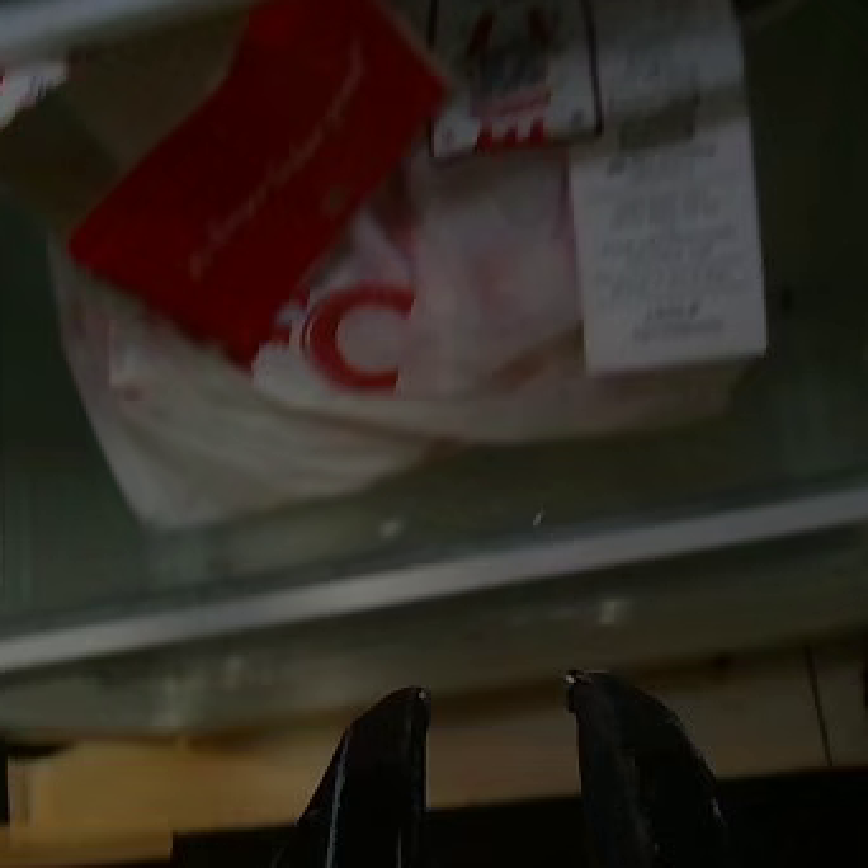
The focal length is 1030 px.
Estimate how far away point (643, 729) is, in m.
0.09
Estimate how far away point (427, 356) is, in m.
0.24
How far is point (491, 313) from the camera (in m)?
0.23
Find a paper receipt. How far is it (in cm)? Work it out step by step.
Position in the image: (666, 232)
Edge pixels: (580, 147), (747, 131)
Apparent size = √((747 - 580)² + (147 - 131)²) = 168 px
True size ≈ 3.5 cm
Distance from the camera = focal length × true size / apparent size = 1030 × 3.5 / 168 = 21.5 cm
